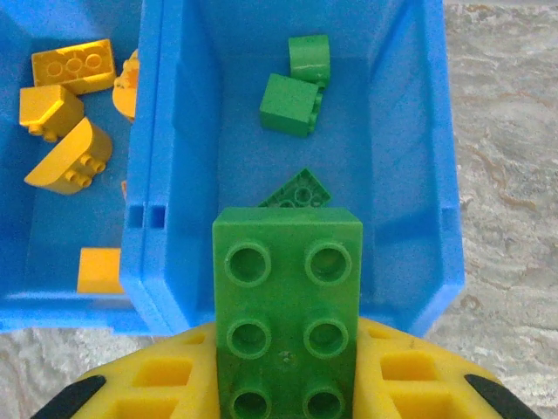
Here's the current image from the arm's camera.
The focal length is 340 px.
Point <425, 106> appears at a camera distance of 0.179m.
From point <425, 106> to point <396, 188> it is 0.058m.
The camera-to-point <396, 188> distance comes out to 0.220m.
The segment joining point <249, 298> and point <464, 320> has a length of 0.250m.
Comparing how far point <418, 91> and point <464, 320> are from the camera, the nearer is point <418, 91>.
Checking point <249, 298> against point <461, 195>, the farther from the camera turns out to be point <461, 195>.
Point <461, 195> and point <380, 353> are 0.248m apart.
